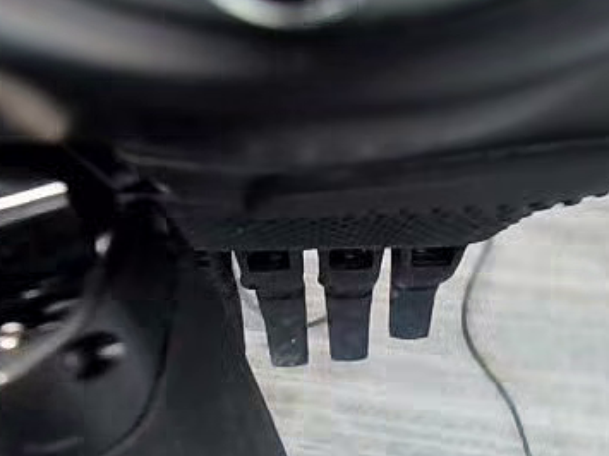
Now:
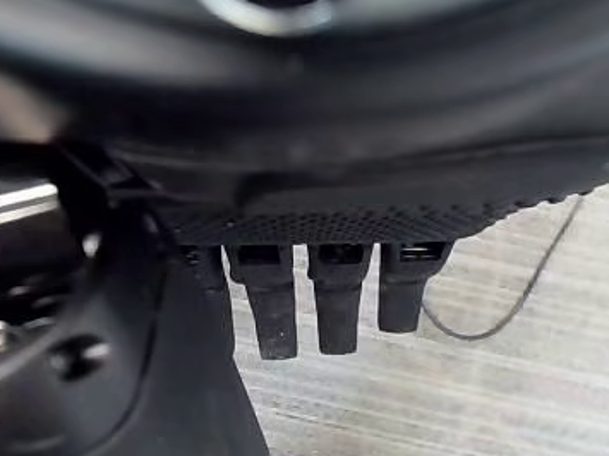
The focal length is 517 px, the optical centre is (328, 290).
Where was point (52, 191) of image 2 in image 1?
moved
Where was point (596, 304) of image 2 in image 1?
hidden
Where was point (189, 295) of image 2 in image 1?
on the gripper
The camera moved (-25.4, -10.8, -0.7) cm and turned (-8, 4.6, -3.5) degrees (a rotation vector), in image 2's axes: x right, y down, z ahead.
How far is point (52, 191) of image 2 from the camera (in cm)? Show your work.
In image 1: it moved, so can't triangulate
Depth ≈ 5.4 cm
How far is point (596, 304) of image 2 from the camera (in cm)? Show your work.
In image 1: hidden, so can't triangulate
Depth ≈ 63.9 cm
